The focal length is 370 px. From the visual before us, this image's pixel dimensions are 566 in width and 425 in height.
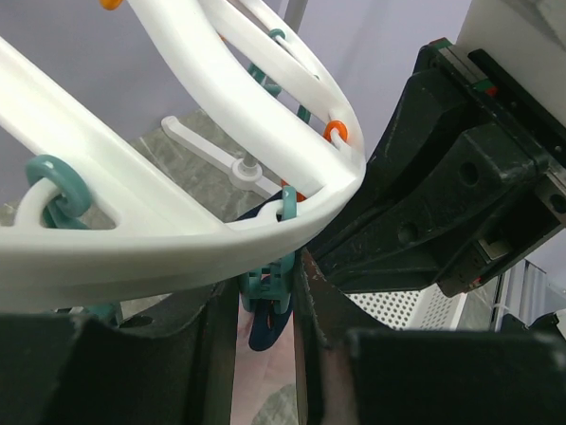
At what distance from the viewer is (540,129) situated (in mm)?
111

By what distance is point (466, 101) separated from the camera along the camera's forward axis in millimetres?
117

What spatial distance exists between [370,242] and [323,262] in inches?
0.98

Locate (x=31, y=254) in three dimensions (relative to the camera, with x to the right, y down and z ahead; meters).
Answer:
(-0.041, 0.007, 0.061)

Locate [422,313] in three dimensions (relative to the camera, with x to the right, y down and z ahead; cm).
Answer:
(23.0, 16.7, 61.0)

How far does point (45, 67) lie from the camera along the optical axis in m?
0.460

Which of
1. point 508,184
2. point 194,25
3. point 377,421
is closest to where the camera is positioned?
point 377,421

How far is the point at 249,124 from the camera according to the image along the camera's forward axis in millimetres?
134

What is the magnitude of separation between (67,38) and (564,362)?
571mm

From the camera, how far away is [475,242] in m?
0.147

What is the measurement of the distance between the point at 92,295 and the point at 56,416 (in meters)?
0.042

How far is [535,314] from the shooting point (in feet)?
2.339

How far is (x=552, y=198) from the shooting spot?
0.112 meters

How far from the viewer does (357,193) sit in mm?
156

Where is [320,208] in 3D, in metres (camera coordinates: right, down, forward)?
(0.012, -0.001, 0.121)

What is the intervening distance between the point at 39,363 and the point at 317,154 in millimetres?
114

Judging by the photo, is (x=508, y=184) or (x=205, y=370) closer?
(x=205, y=370)

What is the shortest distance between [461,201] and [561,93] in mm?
40

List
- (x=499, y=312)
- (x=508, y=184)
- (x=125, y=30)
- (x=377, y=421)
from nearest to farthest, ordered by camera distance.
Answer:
(x=377, y=421)
(x=508, y=184)
(x=125, y=30)
(x=499, y=312)

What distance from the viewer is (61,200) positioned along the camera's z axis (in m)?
0.080

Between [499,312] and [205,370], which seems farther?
[499,312]

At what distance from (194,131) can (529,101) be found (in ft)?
2.232
